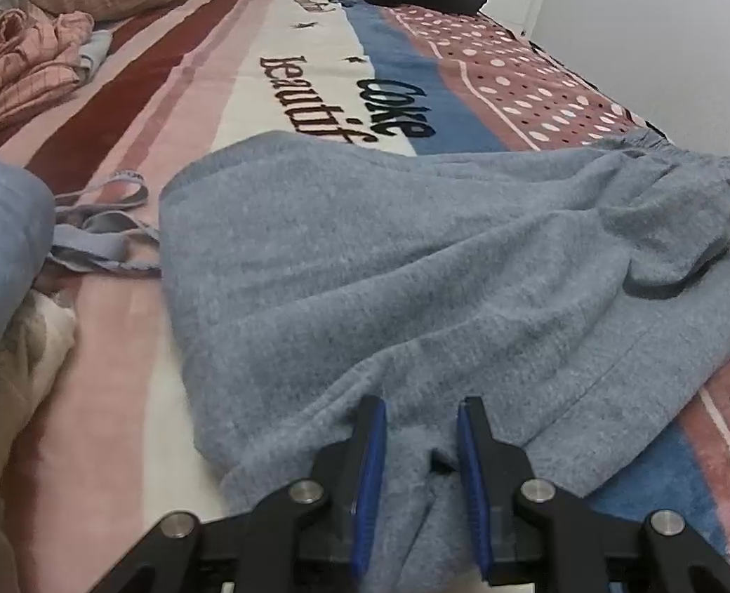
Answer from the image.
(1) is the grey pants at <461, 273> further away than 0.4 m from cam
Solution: No
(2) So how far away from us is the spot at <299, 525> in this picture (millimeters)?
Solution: 69 mm
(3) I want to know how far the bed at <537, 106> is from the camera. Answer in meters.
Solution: 0.410 m
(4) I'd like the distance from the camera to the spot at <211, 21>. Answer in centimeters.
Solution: 56.0 cm
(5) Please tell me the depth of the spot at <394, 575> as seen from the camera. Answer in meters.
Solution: 0.087 m
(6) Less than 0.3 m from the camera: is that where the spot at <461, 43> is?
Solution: No
